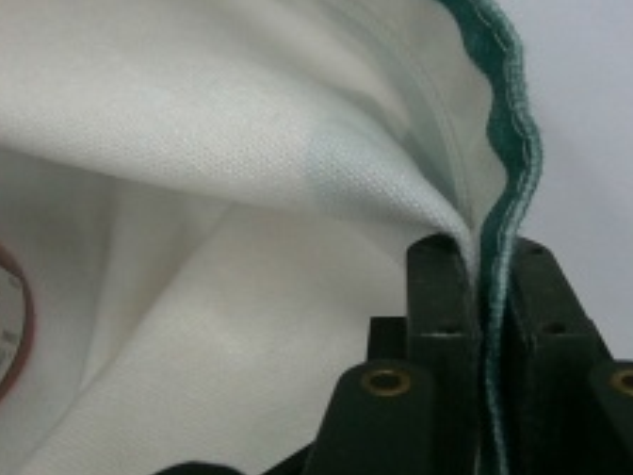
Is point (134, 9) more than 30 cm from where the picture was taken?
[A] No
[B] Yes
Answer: A
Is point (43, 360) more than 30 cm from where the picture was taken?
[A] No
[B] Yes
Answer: A
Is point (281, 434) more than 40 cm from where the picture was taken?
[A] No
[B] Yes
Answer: A
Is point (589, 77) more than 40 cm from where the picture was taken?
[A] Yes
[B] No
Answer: B
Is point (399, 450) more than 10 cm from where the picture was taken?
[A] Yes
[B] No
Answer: B
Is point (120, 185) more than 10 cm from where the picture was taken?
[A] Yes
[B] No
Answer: A
